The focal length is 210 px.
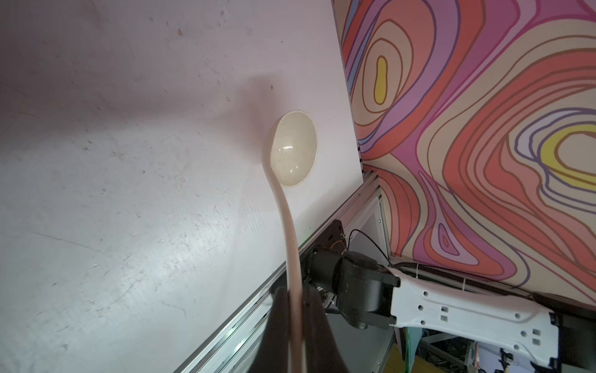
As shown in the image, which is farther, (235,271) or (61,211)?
(235,271)

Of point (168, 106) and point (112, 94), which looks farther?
point (168, 106)

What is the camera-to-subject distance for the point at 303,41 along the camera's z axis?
36.1cm

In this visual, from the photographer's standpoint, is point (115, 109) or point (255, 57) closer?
point (115, 109)

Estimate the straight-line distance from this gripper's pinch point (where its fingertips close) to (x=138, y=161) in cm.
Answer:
20.9

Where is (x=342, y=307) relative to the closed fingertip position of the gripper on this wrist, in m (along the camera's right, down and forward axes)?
(0.060, 0.112, 0.197)

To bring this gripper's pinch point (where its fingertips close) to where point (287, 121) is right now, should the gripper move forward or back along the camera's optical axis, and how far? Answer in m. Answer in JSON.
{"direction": "forward", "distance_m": 0.157}

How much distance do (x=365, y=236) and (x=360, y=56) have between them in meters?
0.410

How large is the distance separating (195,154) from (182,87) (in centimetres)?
7.0

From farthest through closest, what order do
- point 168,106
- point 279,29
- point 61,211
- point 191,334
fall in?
point 279,29, point 191,334, point 168,106, point 61,211

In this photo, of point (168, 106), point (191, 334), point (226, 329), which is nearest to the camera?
point (168, 106)

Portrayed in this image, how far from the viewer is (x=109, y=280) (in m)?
0.196

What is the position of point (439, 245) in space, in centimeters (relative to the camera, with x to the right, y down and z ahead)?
(37.0, 15.3, 55.1)

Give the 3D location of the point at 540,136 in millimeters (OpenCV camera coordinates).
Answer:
(402, -73, 346)

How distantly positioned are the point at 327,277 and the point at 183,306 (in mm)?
204

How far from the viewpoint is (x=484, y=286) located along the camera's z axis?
50.0cm

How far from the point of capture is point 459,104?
1.310 ft

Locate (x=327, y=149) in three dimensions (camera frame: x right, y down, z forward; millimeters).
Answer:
(57, -65, 418)

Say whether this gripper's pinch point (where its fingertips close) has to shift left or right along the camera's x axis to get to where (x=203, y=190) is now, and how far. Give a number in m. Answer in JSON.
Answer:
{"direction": "left", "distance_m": 0.117}

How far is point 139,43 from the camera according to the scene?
0.205m

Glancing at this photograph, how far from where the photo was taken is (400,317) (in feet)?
0.906

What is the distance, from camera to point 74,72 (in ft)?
0.574

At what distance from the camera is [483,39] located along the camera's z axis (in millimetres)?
343

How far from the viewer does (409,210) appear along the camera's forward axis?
0.564 metres

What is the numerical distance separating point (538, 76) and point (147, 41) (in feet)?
1.756

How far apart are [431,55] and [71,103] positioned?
52.3 centimetres

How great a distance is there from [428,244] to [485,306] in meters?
0.320
